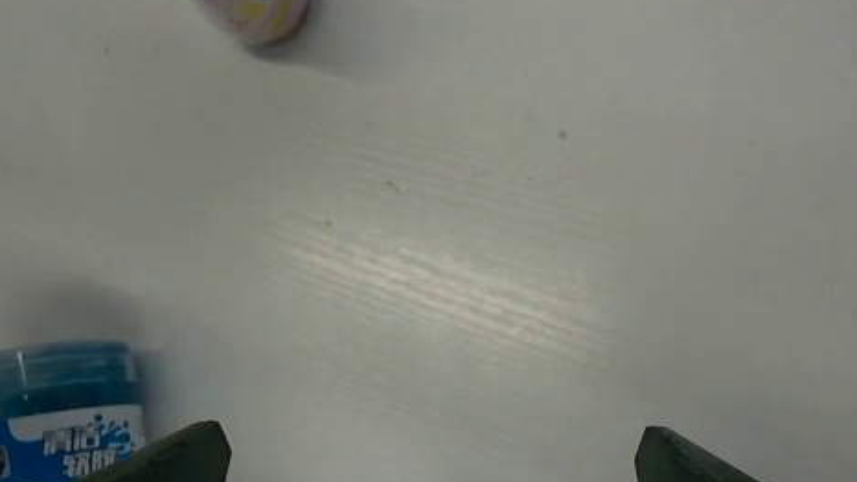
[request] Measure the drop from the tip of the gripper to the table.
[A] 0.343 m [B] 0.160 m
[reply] B
